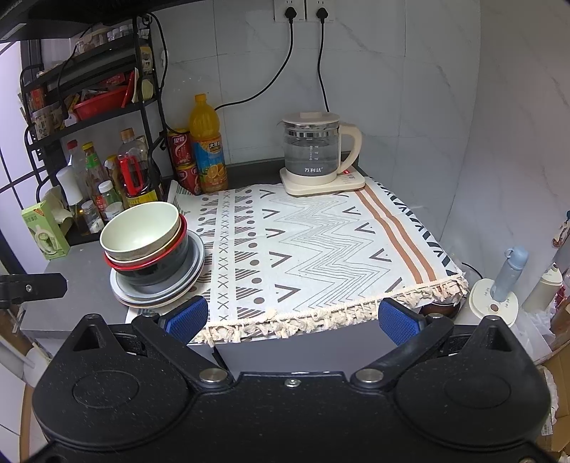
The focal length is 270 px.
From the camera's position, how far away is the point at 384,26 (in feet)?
1.952

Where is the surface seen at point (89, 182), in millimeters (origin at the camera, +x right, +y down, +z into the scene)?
(-543, -139, 551)

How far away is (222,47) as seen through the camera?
0.568m

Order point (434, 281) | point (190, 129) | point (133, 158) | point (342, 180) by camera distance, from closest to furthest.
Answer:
point (434, 281), point (133, 158), point (190, 129), point (342, 180)

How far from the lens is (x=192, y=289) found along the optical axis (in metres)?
0.454

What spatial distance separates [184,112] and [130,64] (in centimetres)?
22.6

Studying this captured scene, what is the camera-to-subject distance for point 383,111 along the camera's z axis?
0.780 m

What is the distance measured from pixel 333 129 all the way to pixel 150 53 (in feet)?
1.726

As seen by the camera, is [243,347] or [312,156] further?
[312,156]

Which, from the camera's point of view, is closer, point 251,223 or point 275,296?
point 275,296

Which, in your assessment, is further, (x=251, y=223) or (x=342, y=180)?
(x=342, y=180)

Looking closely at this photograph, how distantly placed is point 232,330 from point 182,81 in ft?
2.116

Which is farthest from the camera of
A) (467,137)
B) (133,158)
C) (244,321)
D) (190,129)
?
(467,137)

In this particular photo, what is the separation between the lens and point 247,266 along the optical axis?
1.635 ft

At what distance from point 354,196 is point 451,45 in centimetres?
71.6

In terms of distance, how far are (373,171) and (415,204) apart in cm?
29.5

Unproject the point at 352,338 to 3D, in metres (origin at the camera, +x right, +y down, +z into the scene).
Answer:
(0.111, 0.189, 0.453)

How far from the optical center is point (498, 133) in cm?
73.6

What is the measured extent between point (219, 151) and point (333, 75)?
40.4cm

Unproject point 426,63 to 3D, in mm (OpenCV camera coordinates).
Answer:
(464, -588, 687)

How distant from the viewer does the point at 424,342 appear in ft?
0.228

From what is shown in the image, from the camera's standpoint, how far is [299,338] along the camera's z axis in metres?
0.429

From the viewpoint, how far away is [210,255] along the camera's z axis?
0.522m
